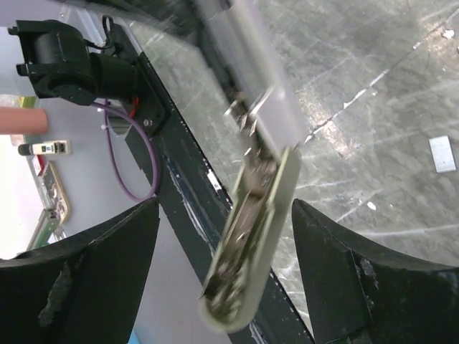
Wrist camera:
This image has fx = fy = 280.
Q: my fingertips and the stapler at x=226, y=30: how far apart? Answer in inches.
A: 3 inches
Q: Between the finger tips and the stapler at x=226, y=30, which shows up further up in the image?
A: the stapler at x=226, y=30
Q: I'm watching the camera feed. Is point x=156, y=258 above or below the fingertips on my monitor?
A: below
